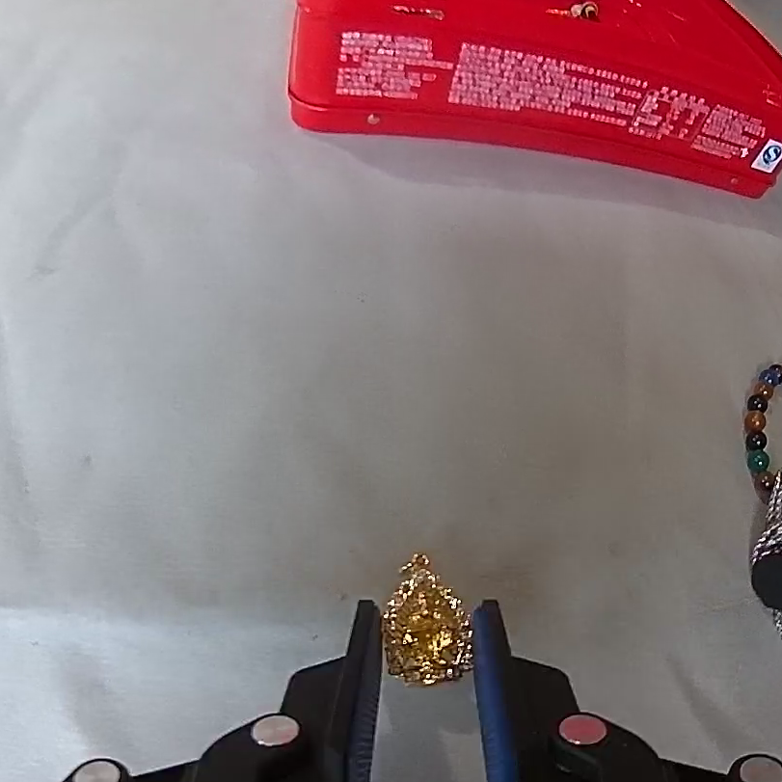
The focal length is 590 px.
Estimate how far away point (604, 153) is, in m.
0.231
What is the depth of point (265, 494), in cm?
14.7
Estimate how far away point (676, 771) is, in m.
0.074
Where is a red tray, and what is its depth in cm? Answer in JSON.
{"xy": [428, 28], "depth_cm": 16.9}
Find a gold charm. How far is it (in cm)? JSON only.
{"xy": [428, 646], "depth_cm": 12.1}
